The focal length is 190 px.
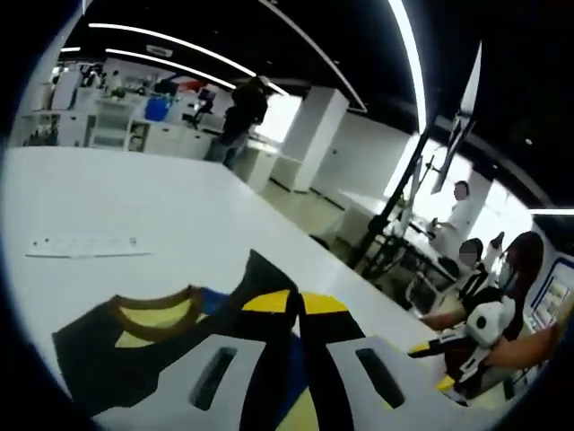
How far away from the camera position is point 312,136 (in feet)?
12.745

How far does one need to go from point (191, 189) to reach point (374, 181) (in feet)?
14.249

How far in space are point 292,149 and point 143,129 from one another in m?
3.222

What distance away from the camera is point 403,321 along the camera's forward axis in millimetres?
358

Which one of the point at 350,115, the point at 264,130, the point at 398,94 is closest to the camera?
the point at 398,94

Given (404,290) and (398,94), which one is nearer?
(404,290)

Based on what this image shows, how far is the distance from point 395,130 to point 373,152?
828mm

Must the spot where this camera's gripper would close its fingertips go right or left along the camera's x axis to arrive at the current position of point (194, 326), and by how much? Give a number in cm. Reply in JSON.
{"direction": "left", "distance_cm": 12.3}

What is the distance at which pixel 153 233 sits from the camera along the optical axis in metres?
0.285

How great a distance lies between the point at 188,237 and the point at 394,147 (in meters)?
4.682

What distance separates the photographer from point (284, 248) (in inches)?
18.42

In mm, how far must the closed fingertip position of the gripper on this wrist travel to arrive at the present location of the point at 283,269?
271

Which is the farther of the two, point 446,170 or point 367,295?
point 446,170

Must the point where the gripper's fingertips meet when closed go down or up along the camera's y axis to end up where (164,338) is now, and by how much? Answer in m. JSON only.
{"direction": "down", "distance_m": 0.095}

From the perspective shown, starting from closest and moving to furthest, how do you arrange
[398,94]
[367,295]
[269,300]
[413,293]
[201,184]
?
[269,300] → [367,295] → [201,184] → [413,293] → [398,94]

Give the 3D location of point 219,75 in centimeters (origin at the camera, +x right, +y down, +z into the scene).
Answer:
(-243.5, -436.5, 462.1)

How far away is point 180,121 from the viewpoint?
1.787 metres

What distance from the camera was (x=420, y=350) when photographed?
0.198m

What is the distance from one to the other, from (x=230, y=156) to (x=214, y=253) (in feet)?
6.951

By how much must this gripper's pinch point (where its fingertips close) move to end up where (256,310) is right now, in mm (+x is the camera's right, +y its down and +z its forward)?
(-17, -2, -41)

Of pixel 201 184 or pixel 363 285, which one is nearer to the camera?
pixel 363 285

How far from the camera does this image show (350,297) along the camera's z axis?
383 millimetres

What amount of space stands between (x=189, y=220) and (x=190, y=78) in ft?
21.819

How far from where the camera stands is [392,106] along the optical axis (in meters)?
3.287

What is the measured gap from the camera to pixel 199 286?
247 millimetres

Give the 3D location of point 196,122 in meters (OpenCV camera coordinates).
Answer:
(-1.312, -1.192, 2.103)

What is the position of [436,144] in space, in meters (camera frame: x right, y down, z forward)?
(3.046, -1.460, 3.086)
